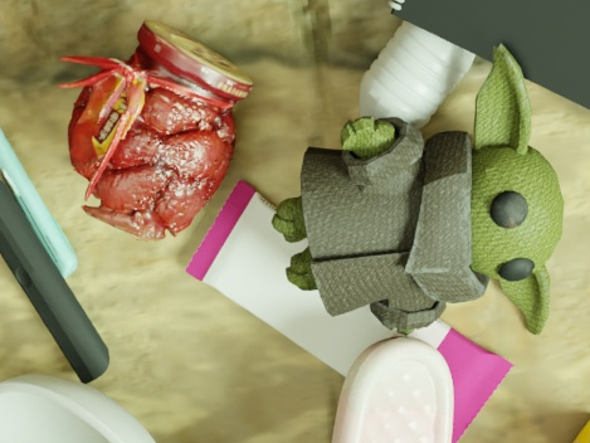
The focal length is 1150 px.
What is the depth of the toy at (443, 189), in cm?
62.2
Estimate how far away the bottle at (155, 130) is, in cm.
65.1
